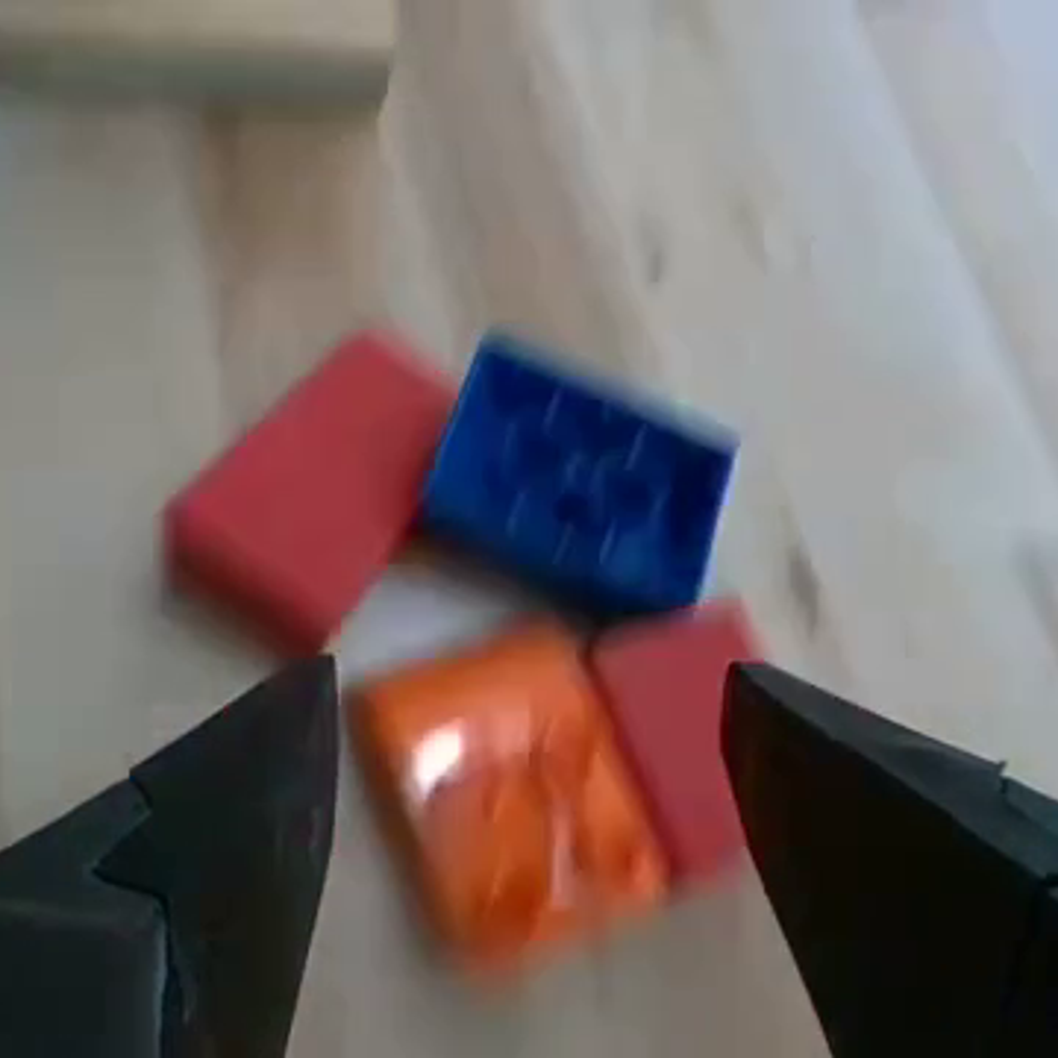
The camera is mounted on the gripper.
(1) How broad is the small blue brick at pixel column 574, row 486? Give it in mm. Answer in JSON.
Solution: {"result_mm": 47}
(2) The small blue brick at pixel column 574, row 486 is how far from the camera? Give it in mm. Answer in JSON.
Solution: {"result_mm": 156}
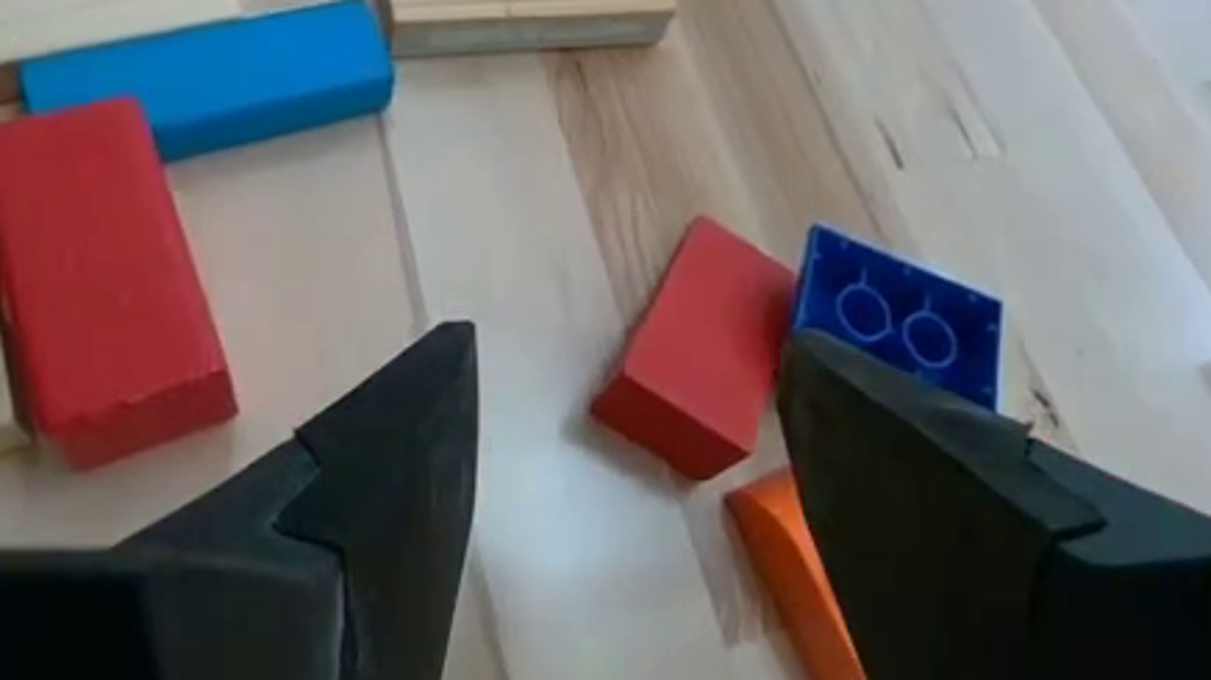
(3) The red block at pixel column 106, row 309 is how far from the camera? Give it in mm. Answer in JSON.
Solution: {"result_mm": 153}
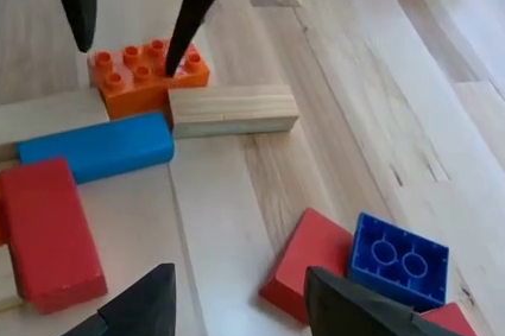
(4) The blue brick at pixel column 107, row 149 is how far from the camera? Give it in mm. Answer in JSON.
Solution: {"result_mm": 196}
